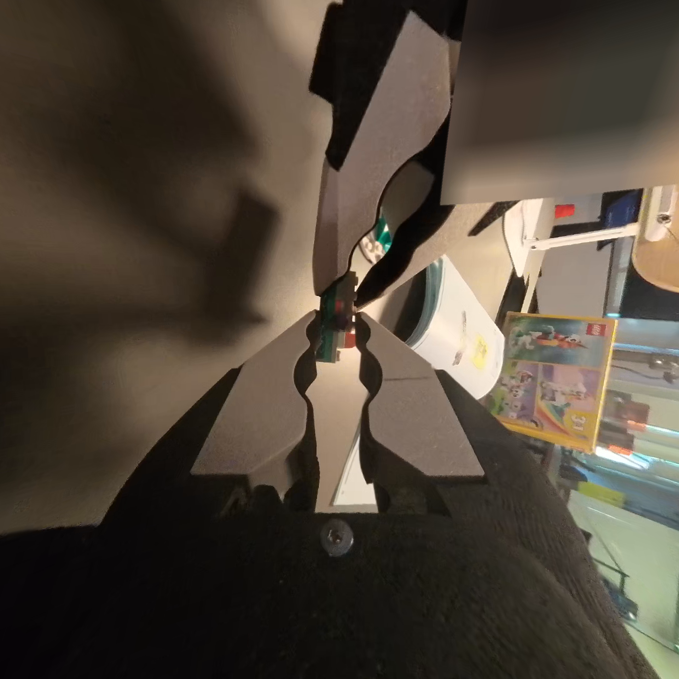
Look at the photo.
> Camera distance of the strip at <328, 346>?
About 14.3 centimetres.
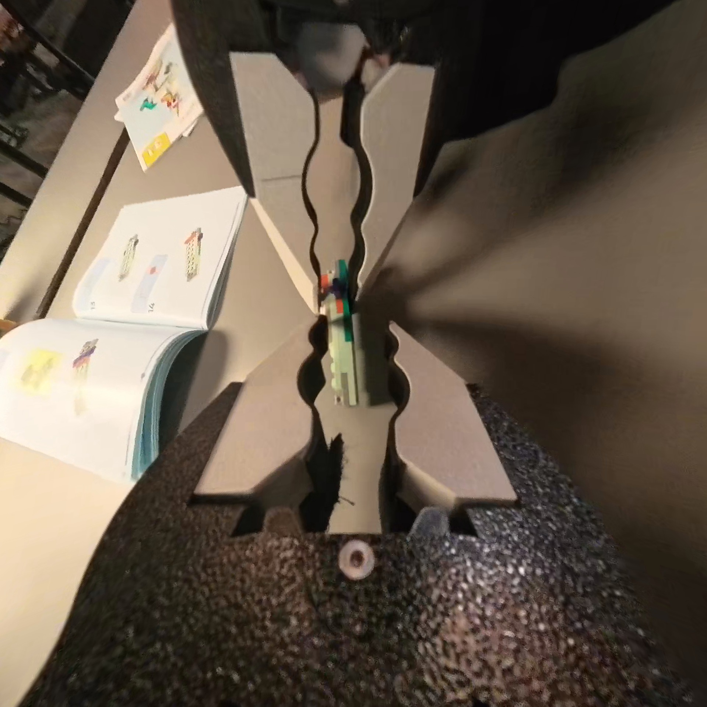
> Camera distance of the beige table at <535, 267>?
About 14.8 centimetres.
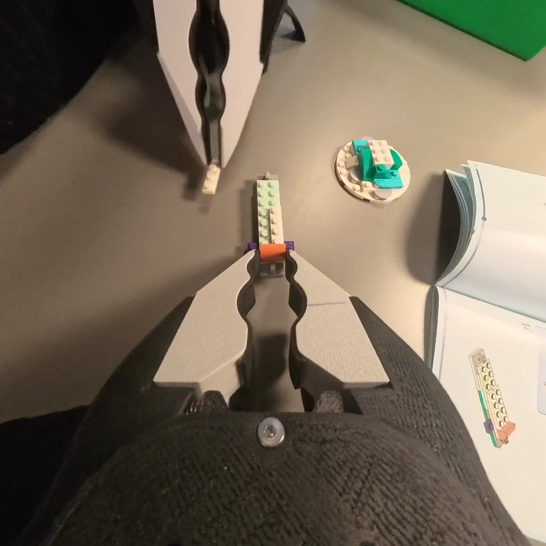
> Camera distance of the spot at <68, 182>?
About 16.3 centimetres.
